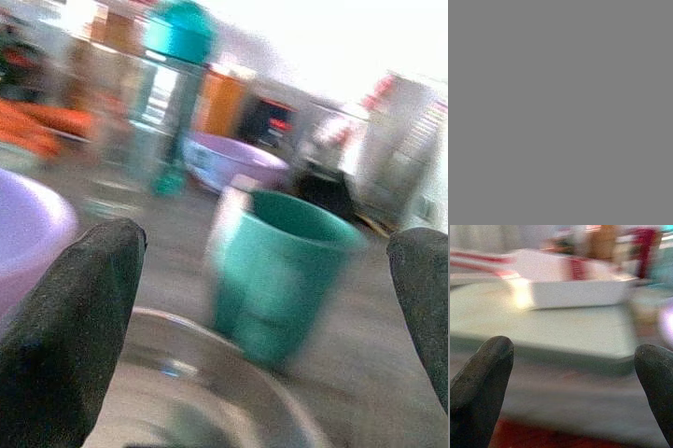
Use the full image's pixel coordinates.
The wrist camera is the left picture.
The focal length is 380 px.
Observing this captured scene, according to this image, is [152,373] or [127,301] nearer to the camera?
[127,301]

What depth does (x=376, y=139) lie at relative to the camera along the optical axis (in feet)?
1.956

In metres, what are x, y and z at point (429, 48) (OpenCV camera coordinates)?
(0.334, -0.284, 0.607)

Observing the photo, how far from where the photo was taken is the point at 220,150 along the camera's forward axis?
573mm

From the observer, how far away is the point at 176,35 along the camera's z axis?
38.6 centimetres

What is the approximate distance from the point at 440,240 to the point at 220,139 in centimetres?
52.5

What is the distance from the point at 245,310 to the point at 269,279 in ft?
0.082

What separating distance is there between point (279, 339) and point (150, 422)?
79 mm

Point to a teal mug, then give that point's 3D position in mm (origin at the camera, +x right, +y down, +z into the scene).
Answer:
(277,272), at (27, 25, 196)

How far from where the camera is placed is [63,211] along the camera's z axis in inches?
8.17

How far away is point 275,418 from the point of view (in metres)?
0.170

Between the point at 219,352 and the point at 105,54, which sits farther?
the point at 105,54

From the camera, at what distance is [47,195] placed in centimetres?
22.2

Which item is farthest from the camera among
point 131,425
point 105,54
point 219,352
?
point 105,54

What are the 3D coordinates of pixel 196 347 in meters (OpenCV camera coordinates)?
(-0.014, 0.062, 0.193)

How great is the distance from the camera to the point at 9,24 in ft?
1.803

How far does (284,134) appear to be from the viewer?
60.1cm

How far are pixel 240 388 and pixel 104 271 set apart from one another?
0.133 m
